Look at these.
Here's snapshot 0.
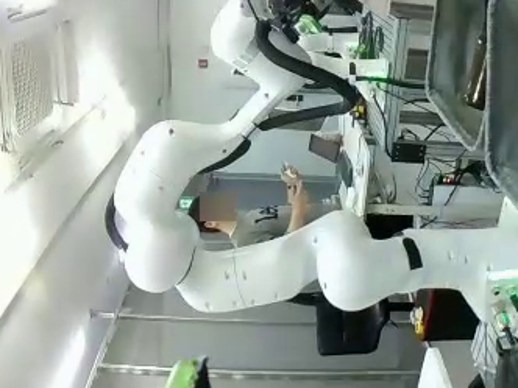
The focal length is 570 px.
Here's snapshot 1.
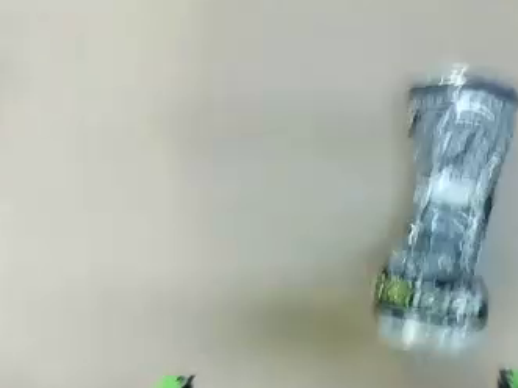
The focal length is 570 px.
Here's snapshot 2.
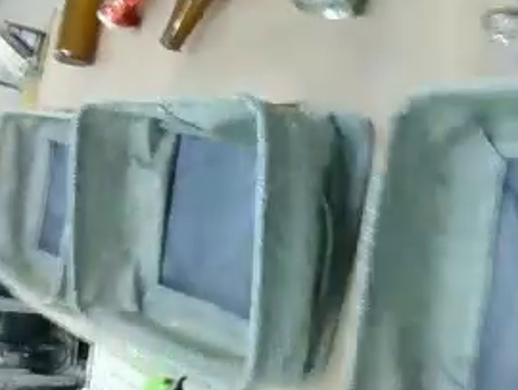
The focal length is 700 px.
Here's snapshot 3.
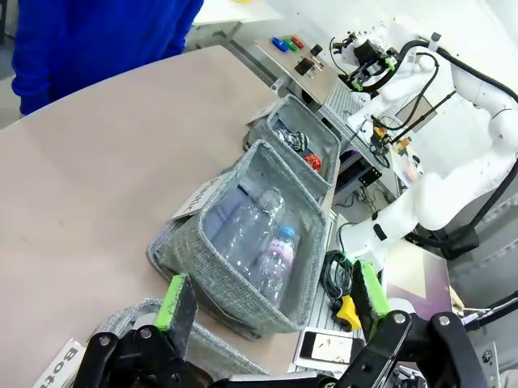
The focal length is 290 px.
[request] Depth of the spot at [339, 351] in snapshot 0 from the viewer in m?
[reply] About 3.23m.
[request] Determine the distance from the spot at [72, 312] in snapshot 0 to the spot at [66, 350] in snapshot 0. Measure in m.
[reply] ~0.26m
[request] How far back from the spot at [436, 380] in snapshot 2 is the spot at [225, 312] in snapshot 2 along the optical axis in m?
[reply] About 0.19m.
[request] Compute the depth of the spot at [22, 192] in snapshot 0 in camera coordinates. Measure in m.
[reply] Looks like 2.90m.
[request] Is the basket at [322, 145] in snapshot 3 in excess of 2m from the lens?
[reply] no
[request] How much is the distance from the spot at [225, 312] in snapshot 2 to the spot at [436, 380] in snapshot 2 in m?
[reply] 0.25m
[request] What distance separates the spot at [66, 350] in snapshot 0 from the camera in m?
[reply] Looks like 3.47m.
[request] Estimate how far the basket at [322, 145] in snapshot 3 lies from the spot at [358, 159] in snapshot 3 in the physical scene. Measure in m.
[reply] ~1.48m
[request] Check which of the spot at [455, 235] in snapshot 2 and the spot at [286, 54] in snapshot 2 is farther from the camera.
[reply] My answer is the spot at [286, 54] in snapshot 2.
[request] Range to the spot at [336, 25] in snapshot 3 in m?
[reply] 2.75m.
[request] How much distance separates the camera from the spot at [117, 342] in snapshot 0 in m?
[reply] About 4.07m from the camera.
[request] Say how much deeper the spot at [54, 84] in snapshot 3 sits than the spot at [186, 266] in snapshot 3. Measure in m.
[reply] Approximately 0.11m.
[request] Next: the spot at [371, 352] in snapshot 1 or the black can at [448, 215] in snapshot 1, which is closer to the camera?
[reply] That would be the black can at [448, 215] in snapshot 1.
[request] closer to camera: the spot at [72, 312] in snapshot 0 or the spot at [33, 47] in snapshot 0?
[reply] The closer one is the spot at [33, 47] in snapshot 0.
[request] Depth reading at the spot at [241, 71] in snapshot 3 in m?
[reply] Roughly 0.91m.
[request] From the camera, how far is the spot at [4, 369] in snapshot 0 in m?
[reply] Roughly 2.70m.
